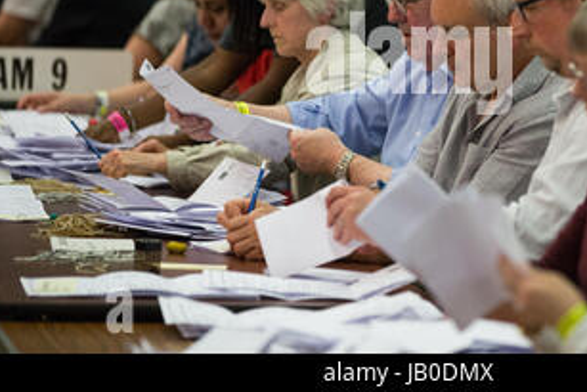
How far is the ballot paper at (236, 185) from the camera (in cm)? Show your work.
Edge pixels: (188, 202), (275, 192)
True size ≈ 21.5 cm
Apparent size = √((275 - 188)² + (202 - 192)²) = 88 px
Focal length ≈ 2540 px
Distance from the camera = focal length × true size / apparent size = 2540 × 21.5 / 88 = 620.6 cm
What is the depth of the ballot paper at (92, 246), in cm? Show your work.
Edge pixels: (50, 245), (135, 247)
True size ≈ 17.6 cm
Apparent size = √((135 - 50)² + (247 - 245)²) = 85 px
Distance from the camera = focal length × true size / apparent size = 2540 × 17.6 / 85 = 525.9 cm
